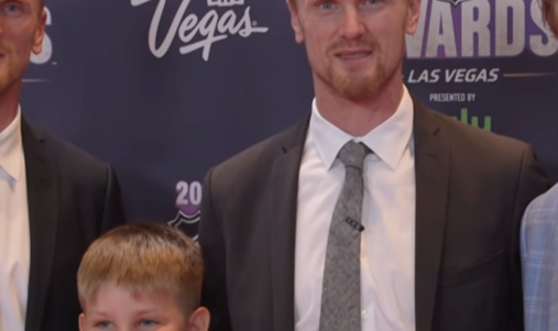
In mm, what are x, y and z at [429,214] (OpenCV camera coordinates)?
(364, 120, 2595)

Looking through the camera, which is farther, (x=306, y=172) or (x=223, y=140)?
(x=223, y=140)

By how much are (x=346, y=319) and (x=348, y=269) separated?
12cm

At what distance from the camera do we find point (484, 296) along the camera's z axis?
259 centimetres

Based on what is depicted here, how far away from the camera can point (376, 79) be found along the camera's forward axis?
2.64m

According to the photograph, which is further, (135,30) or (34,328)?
(135,30)

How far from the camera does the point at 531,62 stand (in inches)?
126

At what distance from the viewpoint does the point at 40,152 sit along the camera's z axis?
2921mm

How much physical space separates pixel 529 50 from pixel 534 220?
798 millimetres

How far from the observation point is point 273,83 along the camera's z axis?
334cm

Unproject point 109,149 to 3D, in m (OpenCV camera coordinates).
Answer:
(-0.53, -0.05, 3.38)

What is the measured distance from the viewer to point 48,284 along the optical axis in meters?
2.74

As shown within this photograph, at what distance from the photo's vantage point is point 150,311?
2.61 m

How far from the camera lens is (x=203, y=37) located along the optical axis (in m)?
3.36

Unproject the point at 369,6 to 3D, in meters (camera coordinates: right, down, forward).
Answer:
(0.22, -0.40, 2.68)

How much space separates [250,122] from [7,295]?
3.22ft

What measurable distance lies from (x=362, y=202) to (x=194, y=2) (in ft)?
3.45

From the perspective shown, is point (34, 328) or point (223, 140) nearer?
point (34, 328)

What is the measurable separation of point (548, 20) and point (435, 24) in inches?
30.1

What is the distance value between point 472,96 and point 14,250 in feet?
4.64

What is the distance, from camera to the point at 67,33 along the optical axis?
340 cm
